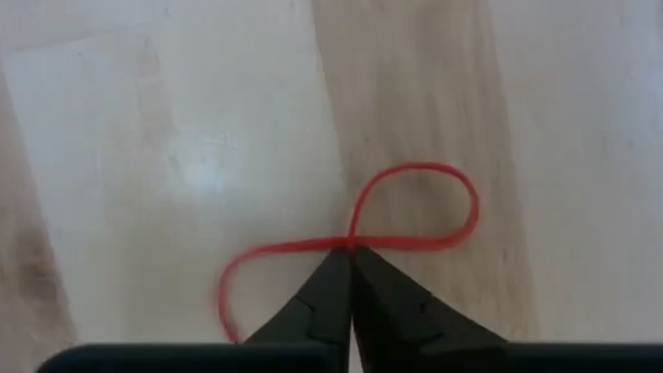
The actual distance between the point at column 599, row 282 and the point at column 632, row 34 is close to 0.071 metres.
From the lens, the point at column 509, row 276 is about 0.118 metres away.
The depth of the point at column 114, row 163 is 0.109 metres.
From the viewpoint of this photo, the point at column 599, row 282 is 0.119 metres away.
